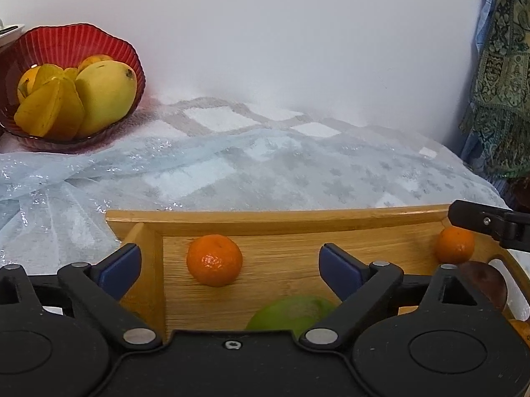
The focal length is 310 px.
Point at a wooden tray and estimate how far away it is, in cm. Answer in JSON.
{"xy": [281, 244], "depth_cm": 24.4}
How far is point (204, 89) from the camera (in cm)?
54.1
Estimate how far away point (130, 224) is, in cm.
21.8
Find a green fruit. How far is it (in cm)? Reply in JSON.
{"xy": [295, 313], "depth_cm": 13.6}
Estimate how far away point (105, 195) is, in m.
0.265
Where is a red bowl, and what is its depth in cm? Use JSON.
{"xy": [63, 47], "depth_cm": 39.0}
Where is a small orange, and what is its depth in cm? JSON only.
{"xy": [214, 261], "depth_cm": 19.2}
